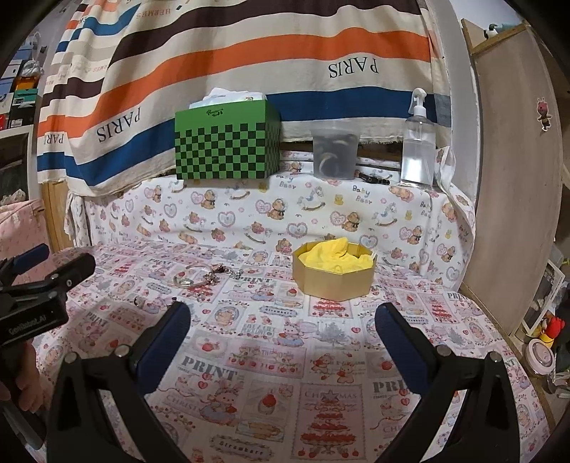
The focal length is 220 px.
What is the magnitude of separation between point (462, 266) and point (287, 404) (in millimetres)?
420

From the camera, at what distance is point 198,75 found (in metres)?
0.346

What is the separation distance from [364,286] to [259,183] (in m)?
0.239

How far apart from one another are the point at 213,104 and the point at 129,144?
227 millimetres

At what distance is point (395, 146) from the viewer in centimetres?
45.4

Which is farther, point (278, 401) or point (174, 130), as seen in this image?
point (174, 130)

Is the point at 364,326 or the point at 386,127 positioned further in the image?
the point at 386,127

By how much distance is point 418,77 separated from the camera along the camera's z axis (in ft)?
0.913

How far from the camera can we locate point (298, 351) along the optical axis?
19.3 centimetres

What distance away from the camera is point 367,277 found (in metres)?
0.270

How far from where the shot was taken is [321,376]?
16.4 cm

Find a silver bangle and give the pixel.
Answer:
(191, 276)

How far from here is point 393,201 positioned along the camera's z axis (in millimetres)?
337

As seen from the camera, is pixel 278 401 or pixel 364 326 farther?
pixel 364 326

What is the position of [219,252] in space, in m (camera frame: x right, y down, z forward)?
(-0.121, 0.022, 0.401)

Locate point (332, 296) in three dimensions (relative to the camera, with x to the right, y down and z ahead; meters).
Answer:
(0.063, 0.073, 0.272)

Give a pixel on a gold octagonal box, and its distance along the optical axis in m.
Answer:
[335,276], 0.261 m

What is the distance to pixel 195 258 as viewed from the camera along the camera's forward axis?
0.369 meters

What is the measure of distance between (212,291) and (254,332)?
0.100 metres
